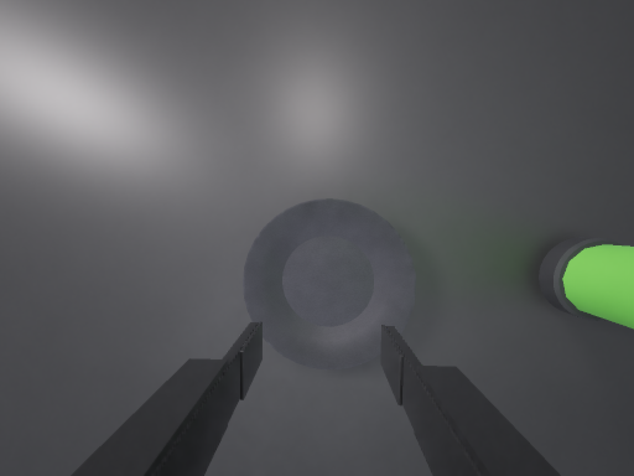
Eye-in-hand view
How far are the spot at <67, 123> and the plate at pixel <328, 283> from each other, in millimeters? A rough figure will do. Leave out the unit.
388
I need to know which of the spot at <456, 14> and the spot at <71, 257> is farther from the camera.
spot at <71, 257>
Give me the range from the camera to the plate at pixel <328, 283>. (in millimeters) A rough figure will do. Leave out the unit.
271
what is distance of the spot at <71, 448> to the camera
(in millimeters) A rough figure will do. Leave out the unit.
310
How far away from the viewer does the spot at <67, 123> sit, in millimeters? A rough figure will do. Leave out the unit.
285
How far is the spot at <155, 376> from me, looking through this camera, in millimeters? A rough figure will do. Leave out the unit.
296
